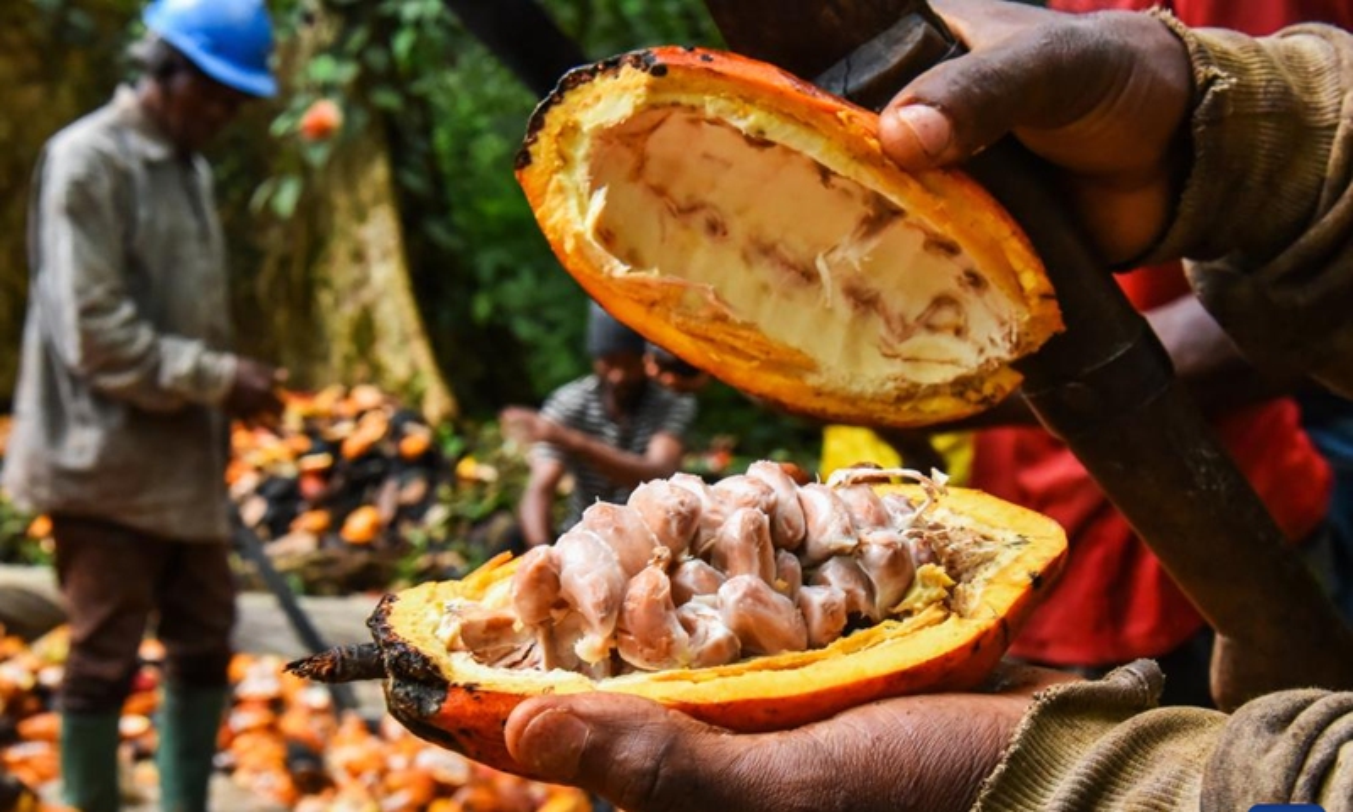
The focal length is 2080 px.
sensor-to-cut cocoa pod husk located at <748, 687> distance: 55.6 cm
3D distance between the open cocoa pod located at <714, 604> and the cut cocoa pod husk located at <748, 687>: 3.7 cm
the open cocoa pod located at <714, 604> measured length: 21.8 cm
